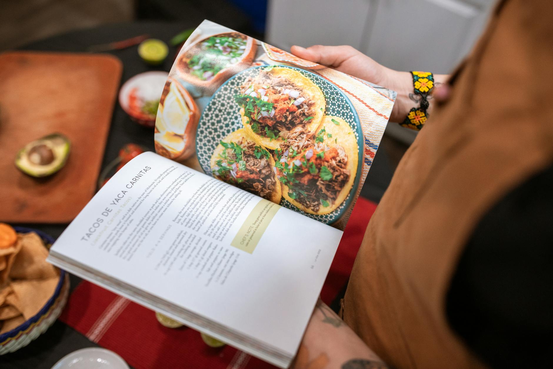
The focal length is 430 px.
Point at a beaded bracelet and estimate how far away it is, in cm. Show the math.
Pixel: (421, 96)
Edge pixels: (414, 129), (425, 72)
Span in pixels = √((425 − 414)² + (129 − 72)²) = 58 px
Real span ≈ 6.9 cm
Depth = focal length × real span ÷ span in pixels = 430 × 6.9 ÷ 58 = 51.2 cm
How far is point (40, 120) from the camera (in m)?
0.609
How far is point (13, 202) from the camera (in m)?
0.538
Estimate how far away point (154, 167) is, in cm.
39.0
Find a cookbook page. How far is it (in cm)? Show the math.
Pixel: (203, 252)
Edge pixels: (83, 210), (318, 294)
Span in pixels = √((318 − 83)² + (294 − 210)²) = 250 px
Real span ≈ 19.9 cm
Depth = focal length × real span ÷ span in pixels = 430 × 19.9 ÷ 250 = 34.2 cm
